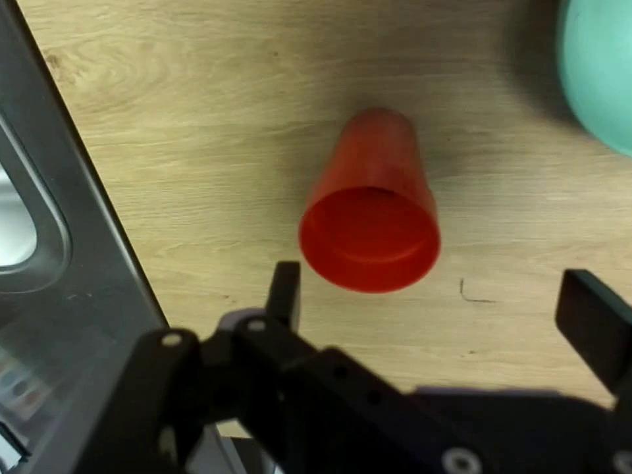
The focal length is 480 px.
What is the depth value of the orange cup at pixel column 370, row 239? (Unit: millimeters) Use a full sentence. The range from the camera to the orange cup at pixel column 370, row 239 is 282 mm.
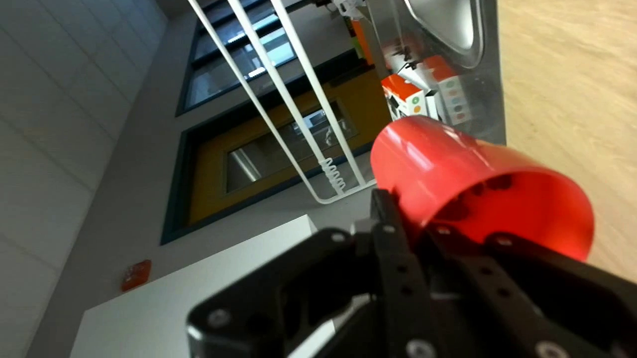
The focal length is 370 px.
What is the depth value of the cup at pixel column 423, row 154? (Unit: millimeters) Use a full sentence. The range from the camera to the cup at pixel column 423, row 154 is 161 mm.
